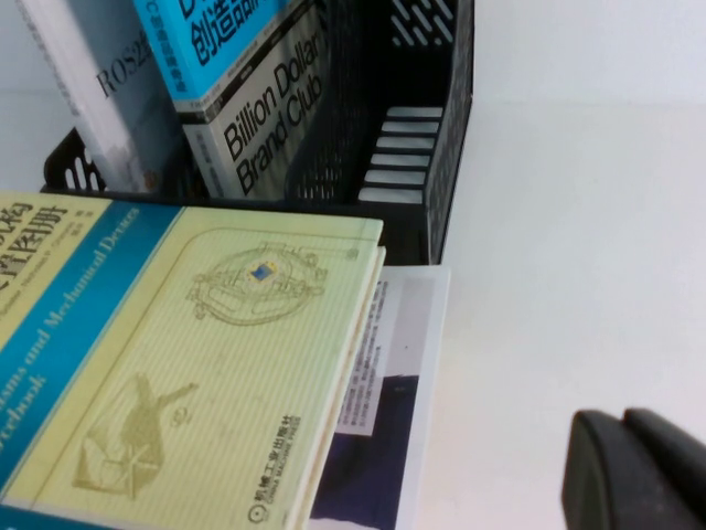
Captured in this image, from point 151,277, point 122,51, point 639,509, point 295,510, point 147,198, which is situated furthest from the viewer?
point 122,51

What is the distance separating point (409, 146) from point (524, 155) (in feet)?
0.322

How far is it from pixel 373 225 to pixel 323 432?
11.9 centimetres

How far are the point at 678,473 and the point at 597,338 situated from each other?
351 millimetres

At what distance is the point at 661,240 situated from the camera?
47.9 centimetres

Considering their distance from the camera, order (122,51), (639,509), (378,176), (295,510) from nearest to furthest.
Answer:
(639,509) → (295,510) → (122,51) → (378,176)

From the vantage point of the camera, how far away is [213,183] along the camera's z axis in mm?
438

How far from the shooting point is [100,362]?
0.989 feet

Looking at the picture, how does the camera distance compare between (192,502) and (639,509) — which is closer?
(639,509)

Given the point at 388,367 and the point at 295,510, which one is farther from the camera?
the point at 388,367

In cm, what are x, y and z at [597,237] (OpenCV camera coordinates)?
(17.8, -3.0, 48.7)

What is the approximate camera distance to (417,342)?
0.375 metres

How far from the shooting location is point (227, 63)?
0.417 meters

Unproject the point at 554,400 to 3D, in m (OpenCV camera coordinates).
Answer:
(0.121, 0.071, 0.399)

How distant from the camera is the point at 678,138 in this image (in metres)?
0.555

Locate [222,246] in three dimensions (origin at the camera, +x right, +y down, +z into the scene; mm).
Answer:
(-67, -17, 347)

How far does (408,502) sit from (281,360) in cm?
9.2

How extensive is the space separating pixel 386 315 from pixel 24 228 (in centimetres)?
20.9

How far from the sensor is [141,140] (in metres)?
0.471

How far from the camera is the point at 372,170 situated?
57.0cm

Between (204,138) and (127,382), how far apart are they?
17.6cm

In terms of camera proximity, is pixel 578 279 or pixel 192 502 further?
pixel 578 279

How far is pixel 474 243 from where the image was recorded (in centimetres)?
49.7
